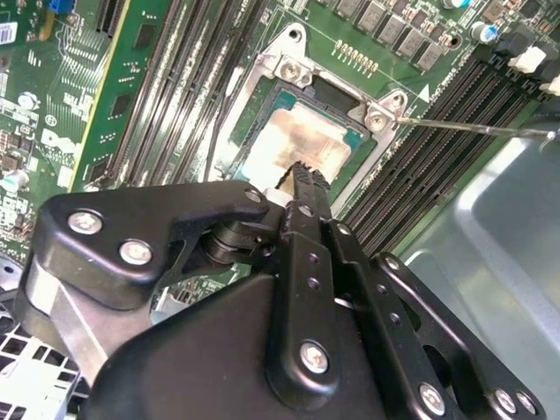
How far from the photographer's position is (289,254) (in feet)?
0.293

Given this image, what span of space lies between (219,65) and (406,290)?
0.385ft

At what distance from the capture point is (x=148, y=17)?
0.408 feet

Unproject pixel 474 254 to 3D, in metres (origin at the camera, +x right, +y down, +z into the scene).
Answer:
(0.095, 0.022, 0.170)

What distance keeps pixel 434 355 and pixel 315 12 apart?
0.435 feet

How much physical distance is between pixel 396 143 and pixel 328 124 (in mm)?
38

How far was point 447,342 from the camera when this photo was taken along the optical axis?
97 mm

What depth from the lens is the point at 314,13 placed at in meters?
0.142

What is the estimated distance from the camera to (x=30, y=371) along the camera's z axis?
0.226 metres

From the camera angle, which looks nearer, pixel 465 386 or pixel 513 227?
pixel 465 386

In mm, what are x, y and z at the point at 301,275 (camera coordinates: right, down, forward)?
(5, 15, 82)

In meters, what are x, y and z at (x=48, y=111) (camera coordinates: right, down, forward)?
(-0.108, -0.046, 0.160)

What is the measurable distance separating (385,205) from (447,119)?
5.3 cm

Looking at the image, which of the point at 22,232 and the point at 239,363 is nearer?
the point at 239,363

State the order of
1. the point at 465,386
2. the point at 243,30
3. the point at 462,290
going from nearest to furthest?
the point at 465,386 → the point at 243,30 → the point at 462,290

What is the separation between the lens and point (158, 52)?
0.145 meters

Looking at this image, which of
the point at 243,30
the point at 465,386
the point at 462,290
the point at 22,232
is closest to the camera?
the point at 465,386

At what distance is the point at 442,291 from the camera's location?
17.8cm

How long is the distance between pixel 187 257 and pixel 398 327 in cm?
5.8

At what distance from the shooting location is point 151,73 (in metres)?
0.149

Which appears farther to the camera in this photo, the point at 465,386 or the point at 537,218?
the point at 537,218

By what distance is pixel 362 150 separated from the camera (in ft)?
0.573
